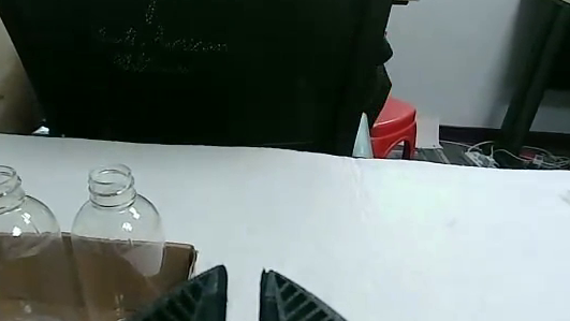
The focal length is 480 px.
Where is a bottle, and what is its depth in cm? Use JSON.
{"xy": [118, 235], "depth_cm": 21.2}
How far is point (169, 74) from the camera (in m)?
0.624
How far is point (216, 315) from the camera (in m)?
0.130
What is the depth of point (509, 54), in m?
2.280
